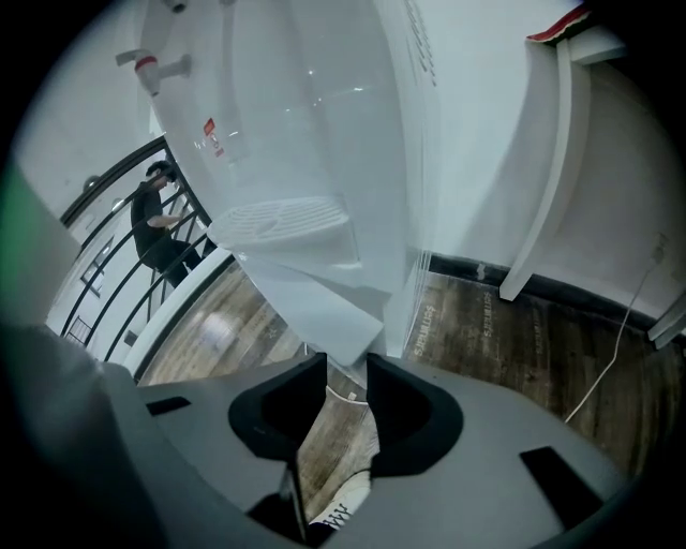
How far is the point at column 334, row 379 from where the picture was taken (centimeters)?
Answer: approx. 42.1 cm
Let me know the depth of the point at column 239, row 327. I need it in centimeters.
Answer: approx. 63.0 cm
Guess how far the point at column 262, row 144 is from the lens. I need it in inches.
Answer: approx. 3.9 in
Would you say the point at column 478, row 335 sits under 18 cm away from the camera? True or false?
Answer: false
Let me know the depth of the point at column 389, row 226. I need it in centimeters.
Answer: approx. 7.9 cm
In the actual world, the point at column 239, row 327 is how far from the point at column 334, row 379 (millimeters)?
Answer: approx. 498 mm
